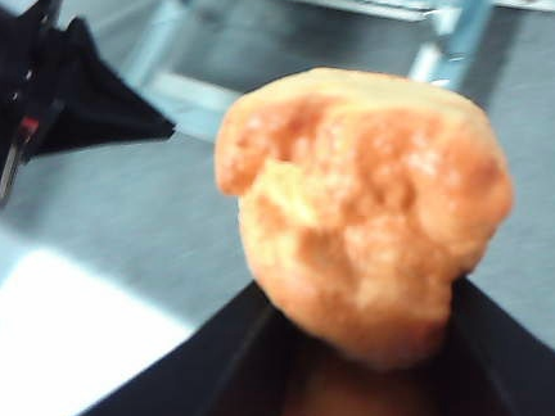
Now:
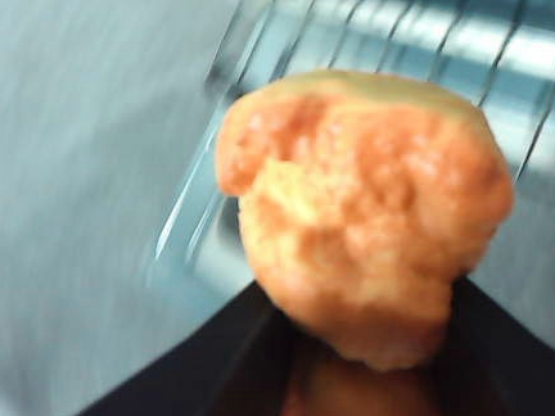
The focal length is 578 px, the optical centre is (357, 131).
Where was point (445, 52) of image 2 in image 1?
out of view
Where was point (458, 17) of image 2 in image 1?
out of view
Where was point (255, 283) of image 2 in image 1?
on the gripper
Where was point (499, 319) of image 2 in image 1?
on the gripper
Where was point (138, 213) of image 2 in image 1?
hidden
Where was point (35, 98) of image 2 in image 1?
hidden
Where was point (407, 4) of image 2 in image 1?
out of view
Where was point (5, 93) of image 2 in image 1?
out of view
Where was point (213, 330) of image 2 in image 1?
on the gripper
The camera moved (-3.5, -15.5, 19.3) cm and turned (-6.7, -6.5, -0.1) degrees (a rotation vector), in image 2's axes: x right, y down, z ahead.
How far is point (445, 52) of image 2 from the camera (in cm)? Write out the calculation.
Same point in image 1: out of view, so can't triangulate
Depth by eye: about 28.6 cm
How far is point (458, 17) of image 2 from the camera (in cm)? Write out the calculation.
Same point in image 1: out of view, so can't triangulate
Depth by eye: about 28.7 cm
